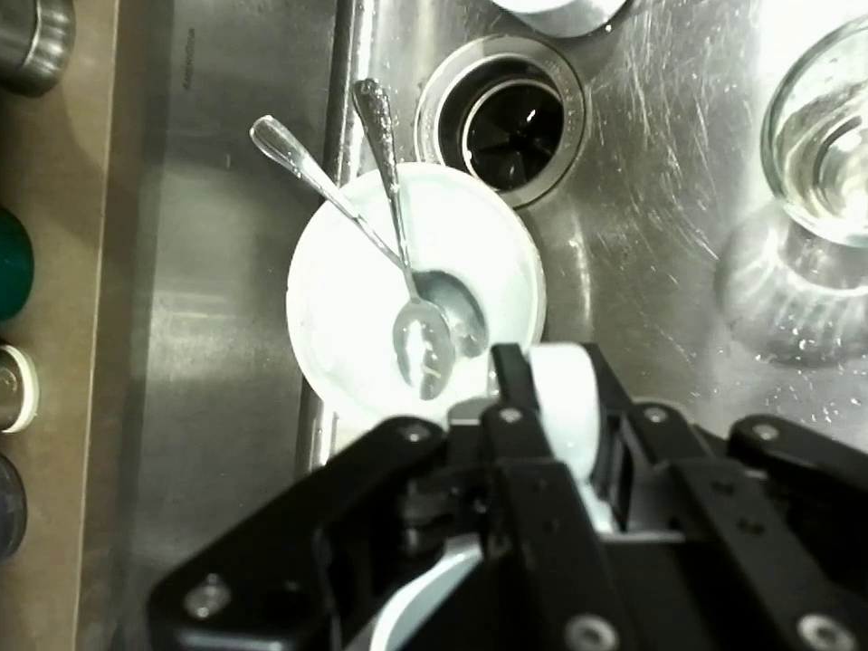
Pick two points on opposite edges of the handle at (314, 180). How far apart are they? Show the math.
Physical span ~ 12.7 cm
Endpoints: (255, 121), (405, 271)
Span in the image = sqrt((405 - 255)**2 + (271 - 121)**2) = 212 px
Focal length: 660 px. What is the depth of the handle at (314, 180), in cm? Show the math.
Depth = focal length * physical span / span in the image = 660 * 12.7 / 212 = 39.5 cm
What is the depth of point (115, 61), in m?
0.324
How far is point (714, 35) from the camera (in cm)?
38.4
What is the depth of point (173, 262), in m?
0.371
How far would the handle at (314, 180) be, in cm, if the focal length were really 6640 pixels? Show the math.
Depth = focal length * physical span / span in the image = 6640 * 12.7 / 212 = 397.8 cm
